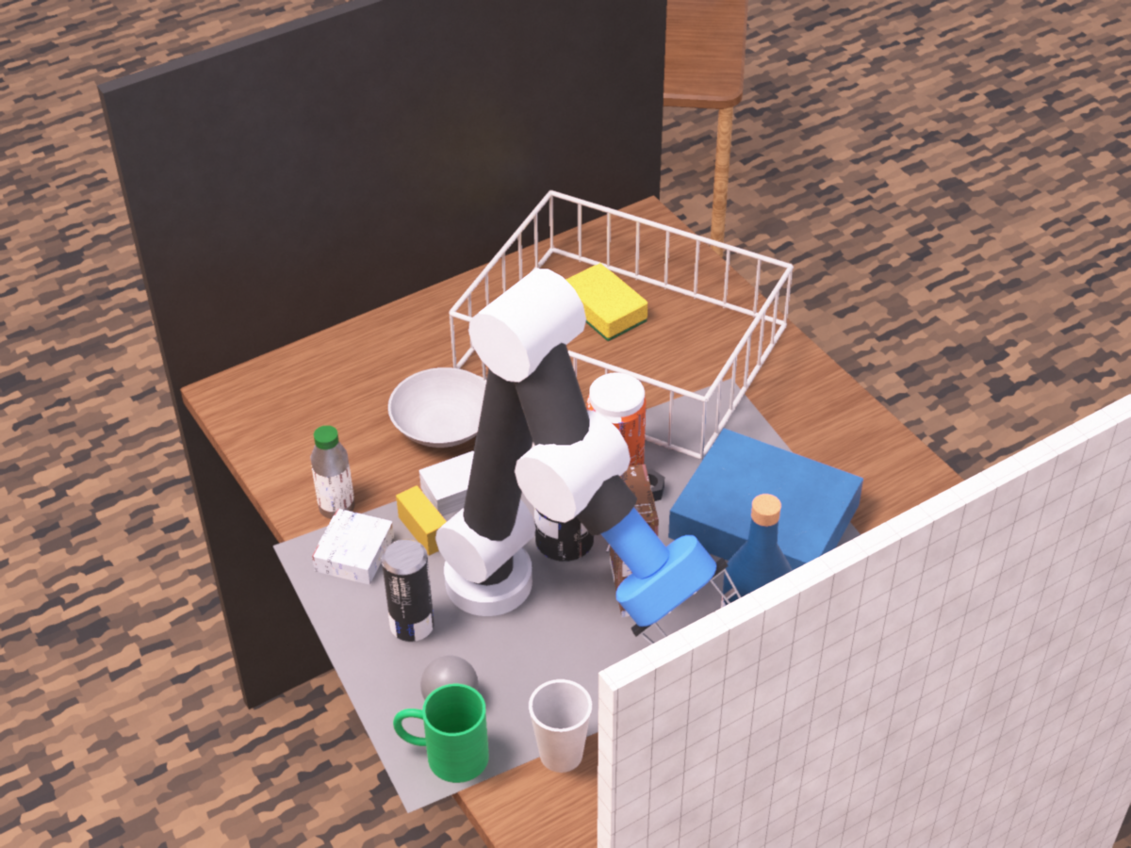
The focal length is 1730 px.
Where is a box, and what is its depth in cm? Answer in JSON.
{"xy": [753, 473], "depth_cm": 219.3}
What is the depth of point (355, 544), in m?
2.145
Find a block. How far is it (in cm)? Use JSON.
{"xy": [419, 517], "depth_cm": 215.8}
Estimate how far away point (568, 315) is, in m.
1.746
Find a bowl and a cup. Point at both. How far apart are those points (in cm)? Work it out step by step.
Bowl: pixel (438, 406), depth: about 235.2 cm
Cup: pixel (556, 715), depth: about 195.0 cm
Gap across the image: about 38.8 cm
Depth gap = 235.2 - 195.0 = 40.2 cm
Straight-line distance = sqrt(gap across the image^2 + depth gap^2) = sqrt(38.8^2 + 40.2^2) = 55.9 cm
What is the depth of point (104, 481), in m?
3.288
